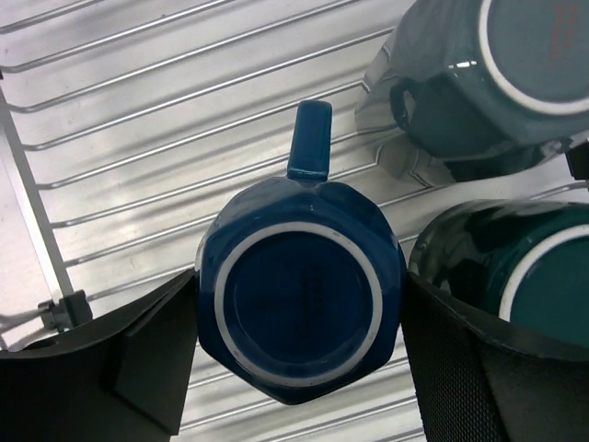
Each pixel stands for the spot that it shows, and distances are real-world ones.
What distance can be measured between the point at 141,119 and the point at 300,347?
217mm

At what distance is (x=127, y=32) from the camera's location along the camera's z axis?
0.824ft

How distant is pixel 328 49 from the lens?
9.83 inches

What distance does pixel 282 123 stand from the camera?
254mm

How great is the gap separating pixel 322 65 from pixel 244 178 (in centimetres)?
9.5

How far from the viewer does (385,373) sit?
264mm

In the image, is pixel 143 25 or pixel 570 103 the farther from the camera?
pixel 143 25

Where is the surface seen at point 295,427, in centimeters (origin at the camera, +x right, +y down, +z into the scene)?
(-0.4, 15.0, 26.8)

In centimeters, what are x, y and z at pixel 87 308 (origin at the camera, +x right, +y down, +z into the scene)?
(-12.2, 4.6, 20.5)

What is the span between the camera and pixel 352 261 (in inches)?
4.14

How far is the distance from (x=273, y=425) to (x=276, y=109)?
0.231 meters

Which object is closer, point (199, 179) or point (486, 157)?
point (486, 157)

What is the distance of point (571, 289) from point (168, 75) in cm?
26.1

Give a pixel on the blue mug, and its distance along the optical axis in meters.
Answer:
(304, 230), 0.102 meters

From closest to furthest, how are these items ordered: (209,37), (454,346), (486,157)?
1. (454,346)
2. (486,157)
3. (209,37)

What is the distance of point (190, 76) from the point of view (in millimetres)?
252

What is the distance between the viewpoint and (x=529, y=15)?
98mm

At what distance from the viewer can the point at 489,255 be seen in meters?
0.136

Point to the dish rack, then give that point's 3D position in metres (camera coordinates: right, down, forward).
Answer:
[138, 92], at (-0.115, -0.095, 0.254)

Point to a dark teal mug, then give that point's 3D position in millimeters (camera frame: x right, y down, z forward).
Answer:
(514,266), at (75, 14, 126)

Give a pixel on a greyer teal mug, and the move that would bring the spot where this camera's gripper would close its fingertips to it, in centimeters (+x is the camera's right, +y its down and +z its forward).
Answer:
[479,83], offset (5.1, -5.8, -5.0)
